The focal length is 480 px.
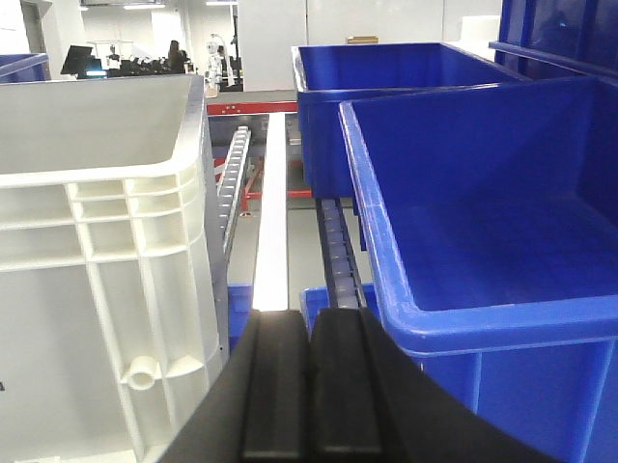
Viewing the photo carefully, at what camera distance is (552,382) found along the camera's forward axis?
24.6cm

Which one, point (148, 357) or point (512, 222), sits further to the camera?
point (512, 222)

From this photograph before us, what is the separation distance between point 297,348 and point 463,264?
1.648ft

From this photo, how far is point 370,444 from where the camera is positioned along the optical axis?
2.83 inches

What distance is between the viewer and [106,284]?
0.881ft

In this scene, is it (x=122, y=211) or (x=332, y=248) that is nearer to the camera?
(x=122, y=211)

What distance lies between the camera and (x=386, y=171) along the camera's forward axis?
27.51 inches

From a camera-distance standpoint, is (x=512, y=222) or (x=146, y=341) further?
(x=512, y=222)

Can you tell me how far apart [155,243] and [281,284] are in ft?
0.91

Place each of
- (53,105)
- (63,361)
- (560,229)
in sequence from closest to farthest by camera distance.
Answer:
(63,361)
(53,105)
(560,229)

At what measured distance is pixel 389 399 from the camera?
0.260 feet

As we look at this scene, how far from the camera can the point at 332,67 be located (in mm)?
1122

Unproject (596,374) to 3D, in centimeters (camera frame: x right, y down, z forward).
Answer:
(14.3, 7.9, 24.1)

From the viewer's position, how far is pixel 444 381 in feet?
0.78

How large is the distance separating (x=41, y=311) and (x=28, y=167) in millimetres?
282

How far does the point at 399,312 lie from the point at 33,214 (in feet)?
0.63

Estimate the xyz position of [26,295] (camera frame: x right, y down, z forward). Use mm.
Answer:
(-161, 46, 276)

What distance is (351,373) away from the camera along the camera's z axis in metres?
0.09

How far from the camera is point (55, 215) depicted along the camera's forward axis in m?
0.25

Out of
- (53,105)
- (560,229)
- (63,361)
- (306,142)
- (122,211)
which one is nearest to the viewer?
(122,211)

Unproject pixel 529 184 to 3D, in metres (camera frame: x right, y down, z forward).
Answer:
(0.317, -0.045, 0.695)

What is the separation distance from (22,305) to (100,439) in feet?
0.39

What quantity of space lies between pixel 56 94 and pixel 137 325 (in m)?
0.32
